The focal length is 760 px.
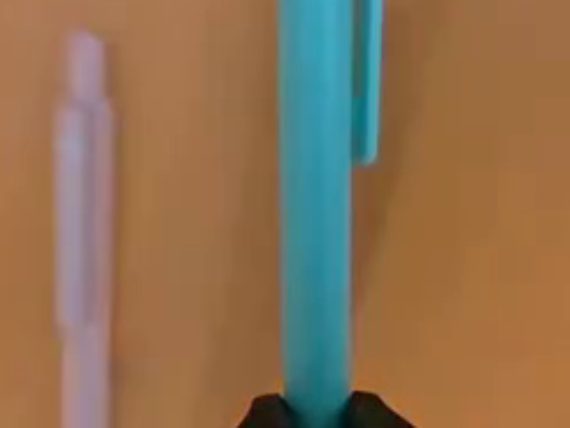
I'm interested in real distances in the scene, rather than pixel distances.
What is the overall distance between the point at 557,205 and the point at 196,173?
0.066 m

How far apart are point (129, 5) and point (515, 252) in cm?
8.1

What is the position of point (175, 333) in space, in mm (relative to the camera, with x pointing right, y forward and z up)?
(-21, 140, -23)

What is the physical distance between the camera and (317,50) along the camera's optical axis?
0.092 metres

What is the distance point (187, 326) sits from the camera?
140 mm

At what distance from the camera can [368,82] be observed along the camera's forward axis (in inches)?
5.20

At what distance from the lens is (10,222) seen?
13.3cm

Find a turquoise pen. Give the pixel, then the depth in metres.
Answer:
(312, 131), 0.092 metres

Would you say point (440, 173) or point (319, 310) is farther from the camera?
point (440, 173)

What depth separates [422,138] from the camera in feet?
0.449

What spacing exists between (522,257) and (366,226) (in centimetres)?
3.0

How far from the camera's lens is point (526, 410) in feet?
0.485

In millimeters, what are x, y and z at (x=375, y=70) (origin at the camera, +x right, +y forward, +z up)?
(15, 133, 24)

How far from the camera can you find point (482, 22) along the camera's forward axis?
0.441ft

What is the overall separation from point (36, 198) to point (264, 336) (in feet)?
0.159

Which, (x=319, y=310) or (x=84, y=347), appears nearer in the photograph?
(x=319, y=310)

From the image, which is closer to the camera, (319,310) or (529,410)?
(319,310)

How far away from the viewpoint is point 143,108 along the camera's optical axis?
5.19 inches
